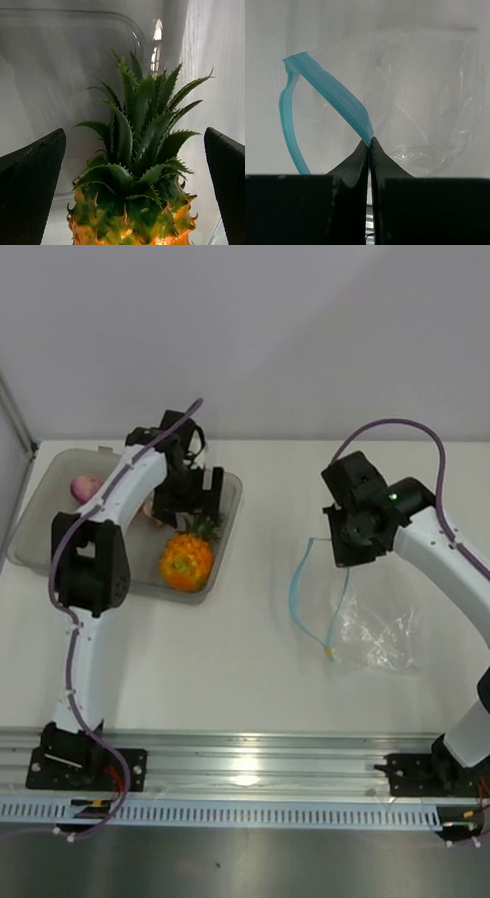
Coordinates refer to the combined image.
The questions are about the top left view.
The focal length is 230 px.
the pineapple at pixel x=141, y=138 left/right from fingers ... 0.5cm right
